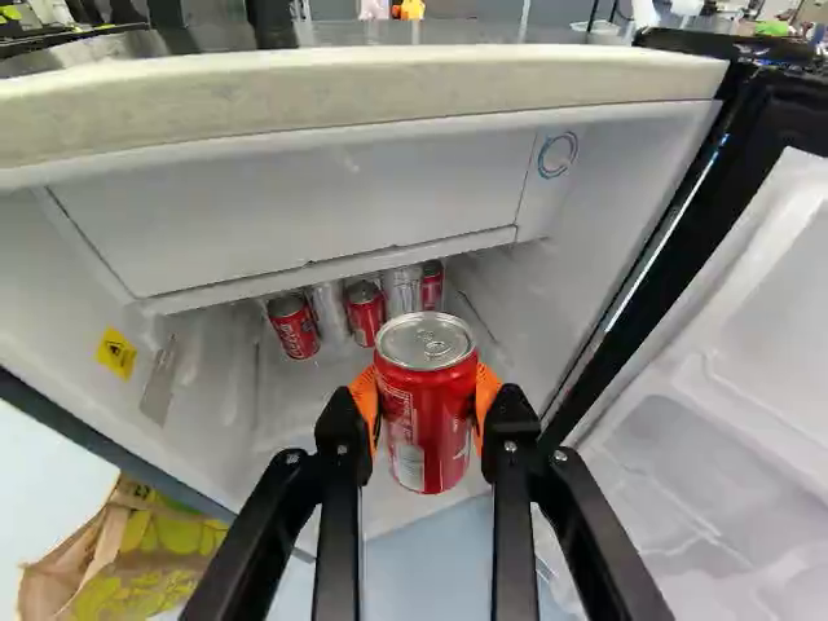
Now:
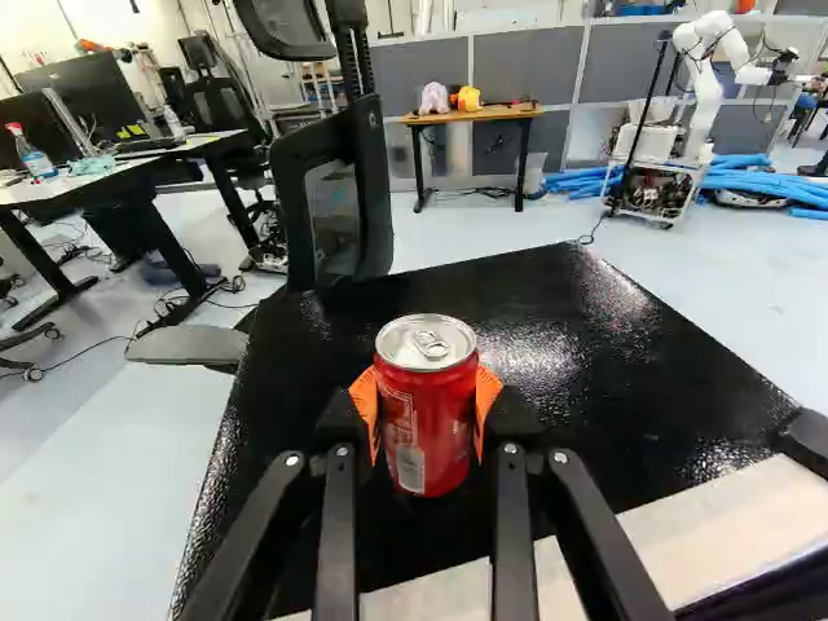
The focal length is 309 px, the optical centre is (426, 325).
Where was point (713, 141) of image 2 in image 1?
hidden
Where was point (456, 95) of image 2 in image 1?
[398, 6]
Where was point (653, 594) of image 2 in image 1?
on the gripper
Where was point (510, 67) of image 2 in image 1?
out of view
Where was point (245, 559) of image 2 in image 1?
on the gripper
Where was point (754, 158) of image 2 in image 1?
hidden
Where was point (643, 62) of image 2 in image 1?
out of view
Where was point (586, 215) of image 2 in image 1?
hidden
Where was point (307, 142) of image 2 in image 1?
out of view
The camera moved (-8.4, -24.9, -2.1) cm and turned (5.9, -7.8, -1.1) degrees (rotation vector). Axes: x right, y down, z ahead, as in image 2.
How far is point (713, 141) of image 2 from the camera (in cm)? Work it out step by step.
Match in image 1: hidden, so can't triangulate
Depth by eye ~ 257.7 cm
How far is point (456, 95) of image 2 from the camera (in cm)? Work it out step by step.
Match in image 1: (398, 6)
Lens distortion: too large to triangulate
Depth by eye ~ 235.5 cm
